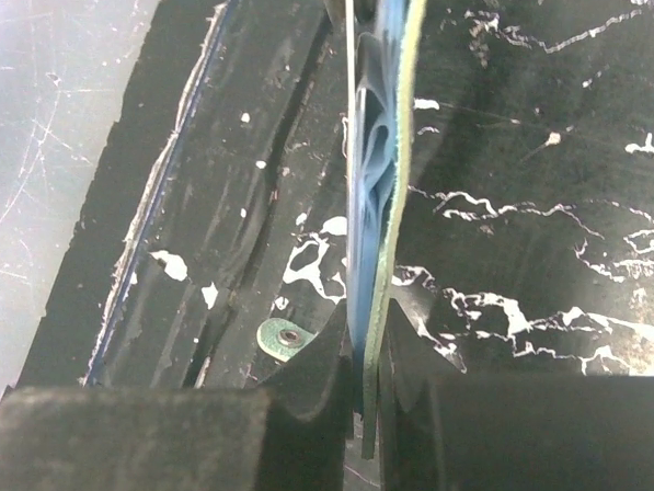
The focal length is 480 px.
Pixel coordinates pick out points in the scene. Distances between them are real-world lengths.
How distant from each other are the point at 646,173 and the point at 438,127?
8.5cm

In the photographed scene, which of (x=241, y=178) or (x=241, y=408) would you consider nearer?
(x=241, y=408)

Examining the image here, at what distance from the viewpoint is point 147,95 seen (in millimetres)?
298

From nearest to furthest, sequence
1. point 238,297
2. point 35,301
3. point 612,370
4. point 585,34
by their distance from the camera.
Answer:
point 612,370
point 585,34
point 238,297
point 35,301

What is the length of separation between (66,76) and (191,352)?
21.6 cm

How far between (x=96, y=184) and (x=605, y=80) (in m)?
0.284

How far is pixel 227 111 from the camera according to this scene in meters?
0.270

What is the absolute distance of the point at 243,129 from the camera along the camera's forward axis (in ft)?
0.866

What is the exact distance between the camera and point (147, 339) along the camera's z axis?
275 millimetres

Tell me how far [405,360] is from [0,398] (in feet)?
1.078

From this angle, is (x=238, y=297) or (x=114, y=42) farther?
(x=114, y=42)

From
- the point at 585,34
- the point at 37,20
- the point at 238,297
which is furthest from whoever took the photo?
the point at 37,20

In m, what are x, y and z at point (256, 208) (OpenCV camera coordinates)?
(-0.036, -0.019, 0.254)

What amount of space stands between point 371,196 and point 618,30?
164mm

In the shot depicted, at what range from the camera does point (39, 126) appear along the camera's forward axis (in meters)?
0.345

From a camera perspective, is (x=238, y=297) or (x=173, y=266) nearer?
(x=238, y=297)

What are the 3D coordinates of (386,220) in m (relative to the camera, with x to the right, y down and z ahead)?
(0.010, -0.004, 0.080)

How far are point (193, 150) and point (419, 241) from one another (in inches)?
5.74

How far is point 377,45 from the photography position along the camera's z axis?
7.3 cm

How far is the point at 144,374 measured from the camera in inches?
10.72

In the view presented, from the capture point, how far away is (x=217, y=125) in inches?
10.70

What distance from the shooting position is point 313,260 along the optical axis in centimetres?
22.8

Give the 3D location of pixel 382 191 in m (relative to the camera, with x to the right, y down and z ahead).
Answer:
(0.009, -0.009, 0.079)
